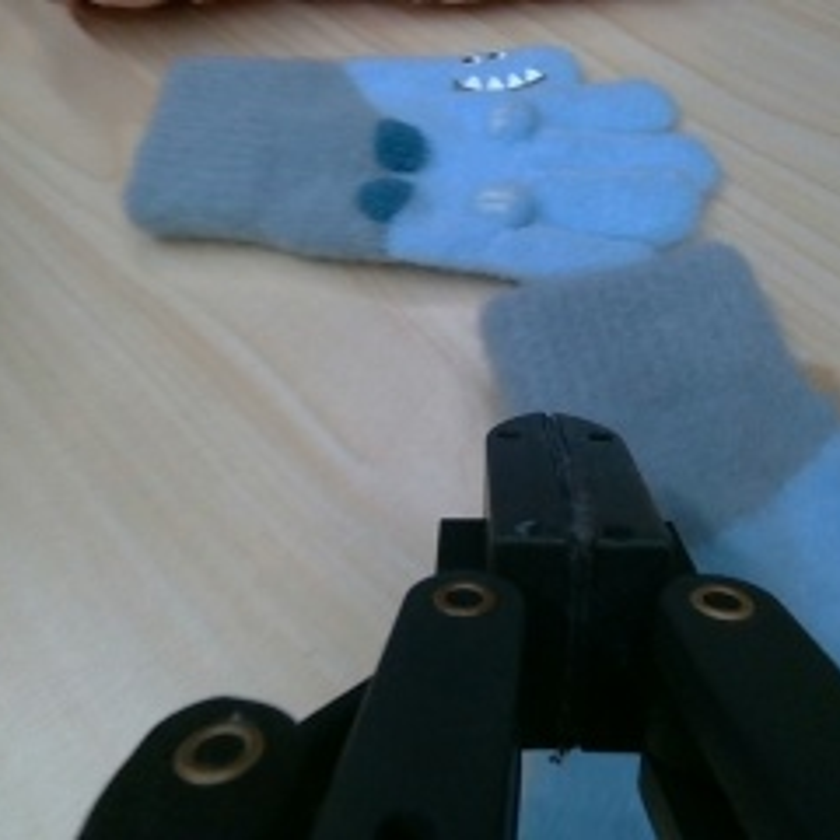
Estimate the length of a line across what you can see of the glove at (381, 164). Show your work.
True span ≈ 13.6 cm
Endpoints: (138, 164), (715, 164)
Span in the image = 715 - 138 = 577 px
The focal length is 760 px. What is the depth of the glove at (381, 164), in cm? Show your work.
Distance from the camera = focal length × true span / span in the image = 760 × 13.6 / 577 = 17.9 cm
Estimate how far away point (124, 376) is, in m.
0.168
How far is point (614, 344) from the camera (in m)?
0.148
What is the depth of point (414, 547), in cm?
14.3
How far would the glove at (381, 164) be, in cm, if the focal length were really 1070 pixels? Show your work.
Distance from the camera = focal length × true span / span in the image = 1070 × 13.6 / 577 = 25.2 cm
